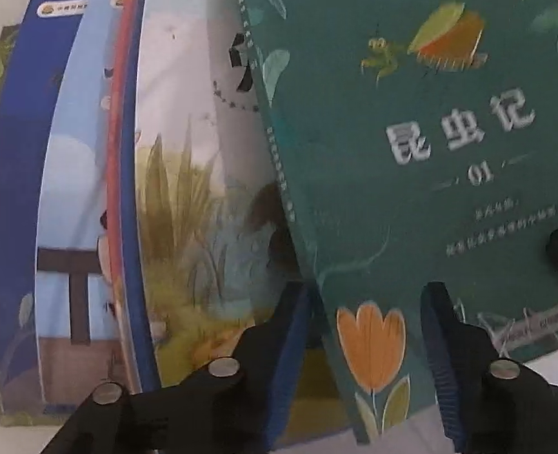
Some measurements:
### Give a pixel on the green book, and its distance along the optical axis in centimetres.
(432, 123), 15 cm

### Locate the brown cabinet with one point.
not in this picture

